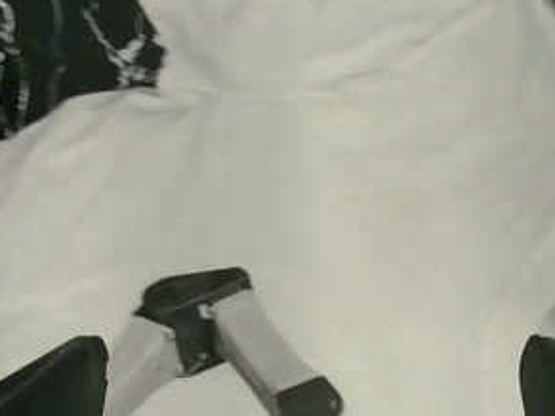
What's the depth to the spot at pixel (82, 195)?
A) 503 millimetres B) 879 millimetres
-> A
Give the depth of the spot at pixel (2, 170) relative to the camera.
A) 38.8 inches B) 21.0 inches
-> B
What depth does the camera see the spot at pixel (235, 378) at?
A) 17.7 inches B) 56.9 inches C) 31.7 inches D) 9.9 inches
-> A
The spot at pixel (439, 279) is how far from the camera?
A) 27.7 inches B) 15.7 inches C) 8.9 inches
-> B
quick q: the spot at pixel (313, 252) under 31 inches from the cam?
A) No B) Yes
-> B
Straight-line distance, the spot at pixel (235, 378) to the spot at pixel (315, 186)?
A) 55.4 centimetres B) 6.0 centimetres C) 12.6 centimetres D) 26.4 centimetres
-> C
